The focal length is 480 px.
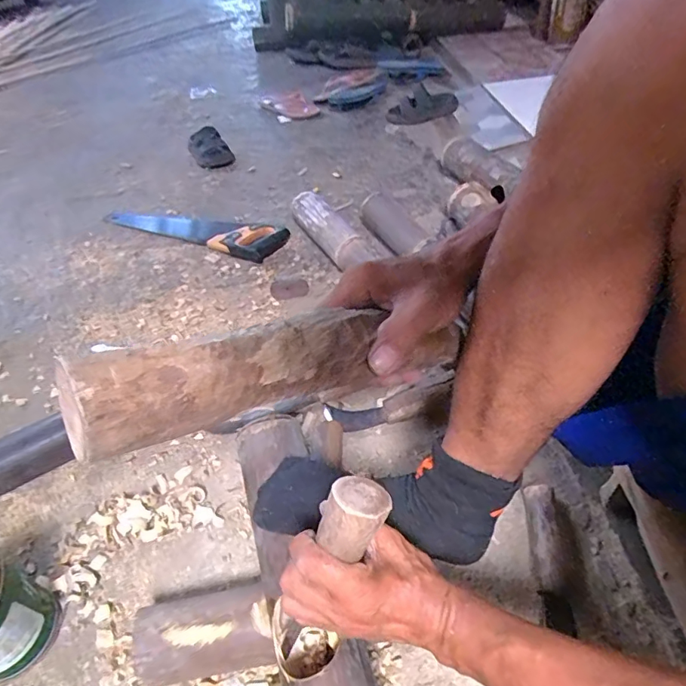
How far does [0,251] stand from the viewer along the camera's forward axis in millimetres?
1047

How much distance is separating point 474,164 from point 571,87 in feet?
2.949

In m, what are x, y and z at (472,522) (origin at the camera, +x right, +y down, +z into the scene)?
(0.119, 0.167, 0.434)

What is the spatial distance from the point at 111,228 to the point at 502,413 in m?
1.021

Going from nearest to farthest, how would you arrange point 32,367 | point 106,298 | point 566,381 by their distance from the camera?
point 566,381 → point 32,367 → point 106,298

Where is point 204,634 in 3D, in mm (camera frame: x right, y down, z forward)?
(-136, 286, 441)

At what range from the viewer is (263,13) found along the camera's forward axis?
2191mm

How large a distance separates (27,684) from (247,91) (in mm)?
1575

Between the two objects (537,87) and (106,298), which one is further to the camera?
(537,87)

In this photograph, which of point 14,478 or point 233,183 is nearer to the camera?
point 14,478

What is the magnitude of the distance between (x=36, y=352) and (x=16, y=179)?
0.706 m

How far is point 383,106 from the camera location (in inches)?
58.77

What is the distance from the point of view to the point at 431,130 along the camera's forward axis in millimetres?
1378

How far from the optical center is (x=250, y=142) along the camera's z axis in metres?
1.356

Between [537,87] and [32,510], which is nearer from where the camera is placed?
[32,510]

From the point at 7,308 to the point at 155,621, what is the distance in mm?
736

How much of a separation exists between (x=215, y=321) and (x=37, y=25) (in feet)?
6.369

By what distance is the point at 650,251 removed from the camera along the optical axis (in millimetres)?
268

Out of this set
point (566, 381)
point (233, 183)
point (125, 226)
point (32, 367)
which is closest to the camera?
point (566, 381)

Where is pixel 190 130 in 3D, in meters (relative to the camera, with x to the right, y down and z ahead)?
(-0.435, -0.589, 1.435)

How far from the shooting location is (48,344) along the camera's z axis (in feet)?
2.762

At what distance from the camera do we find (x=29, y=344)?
0.842 meters

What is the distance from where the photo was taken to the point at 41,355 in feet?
2.706
